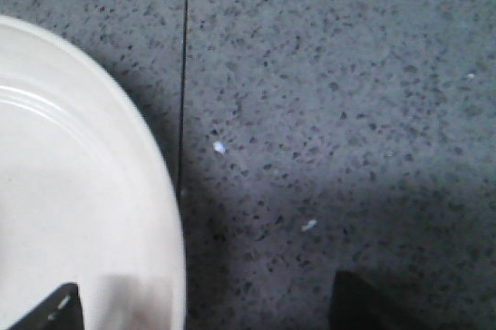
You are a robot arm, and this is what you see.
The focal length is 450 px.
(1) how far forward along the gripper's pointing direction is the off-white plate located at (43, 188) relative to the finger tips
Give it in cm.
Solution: Looks like 4.4 cm.
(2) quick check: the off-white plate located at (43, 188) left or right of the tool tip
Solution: Left, no doubt.
